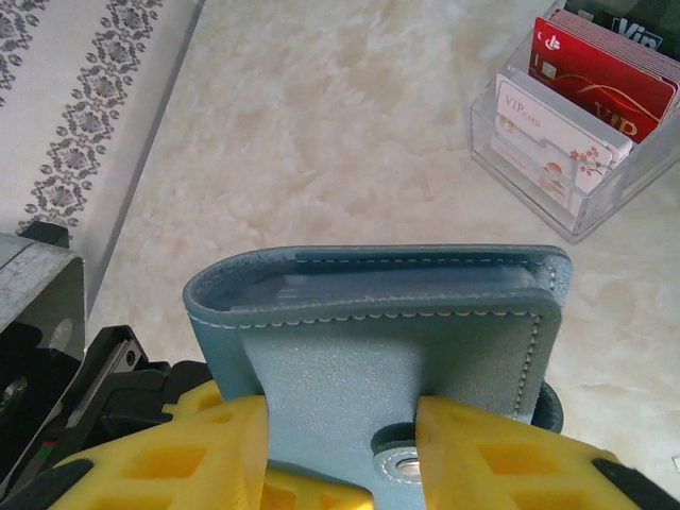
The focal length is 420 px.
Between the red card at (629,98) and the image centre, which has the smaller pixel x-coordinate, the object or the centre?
The centre
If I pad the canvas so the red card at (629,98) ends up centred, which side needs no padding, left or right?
Left
